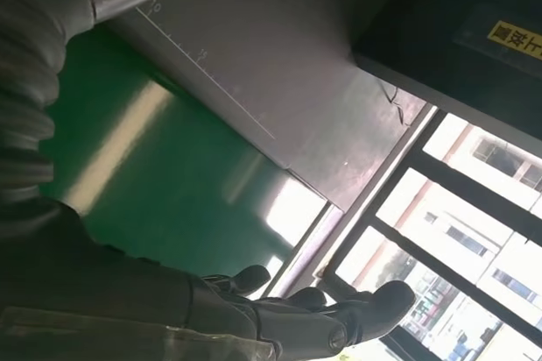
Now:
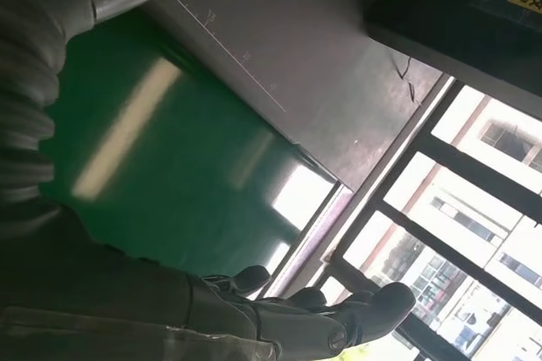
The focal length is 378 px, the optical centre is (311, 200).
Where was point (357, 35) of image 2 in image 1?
[345, 65]
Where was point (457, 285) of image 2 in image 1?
[449, 300]
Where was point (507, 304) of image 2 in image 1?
[499, 320]
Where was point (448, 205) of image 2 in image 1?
[441, 220]
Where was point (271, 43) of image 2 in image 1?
[260, 76]
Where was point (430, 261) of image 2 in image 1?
[423, 276]
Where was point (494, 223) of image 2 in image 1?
[486, 239]
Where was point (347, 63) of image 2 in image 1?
[335, 91]
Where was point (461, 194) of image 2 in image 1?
[452, 210]
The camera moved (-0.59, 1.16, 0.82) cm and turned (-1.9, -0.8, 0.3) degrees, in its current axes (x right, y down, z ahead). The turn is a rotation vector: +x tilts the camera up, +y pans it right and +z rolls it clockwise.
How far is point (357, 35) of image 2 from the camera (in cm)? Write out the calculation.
Match in image 1: (345, 65)
Lens distortion: small
Corrected for the turn = (345, 65) rotated by (1.9, 0.8, -0.3) degrees = (350, 50)
Shift in y = 50 − 35 = 15 px
Pixels from centre = 50 − 200 = -150 px
Depth = (focal length × move down − pixels from centre × move ahead) ÷ shift = (378 × 1.16 − (-150) × 0.82) ÷ 15 = (438.48 − (-123)) ÷ 15 = 561.48 ÷ 15 = 37.4 cm
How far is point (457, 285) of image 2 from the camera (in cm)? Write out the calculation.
Match in image 1: (449, 300)
Lens distortion: small
Corrected for the turn = (449, 300) rotated by (1.9, 0.8, -0.3) degrees = (454, 286)
Shift in x = 454 − 457 = -3 px, too small to triangulate
Depth ≈ 200.8 cm
